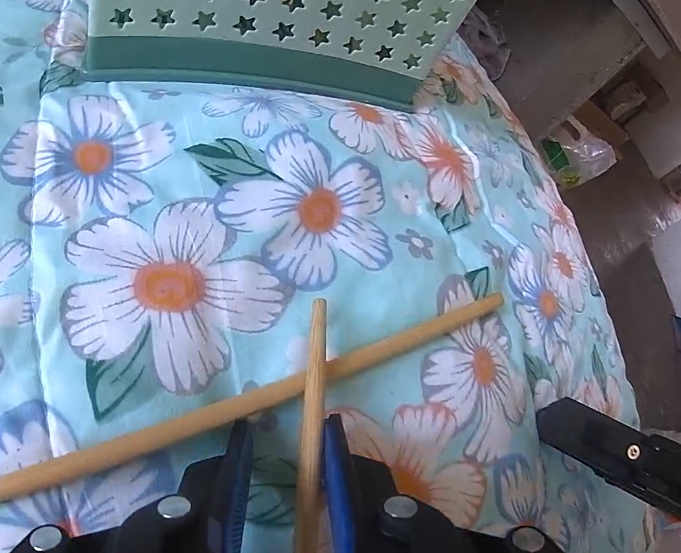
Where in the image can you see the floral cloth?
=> (163, 280)
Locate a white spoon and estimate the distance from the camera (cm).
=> not in the image
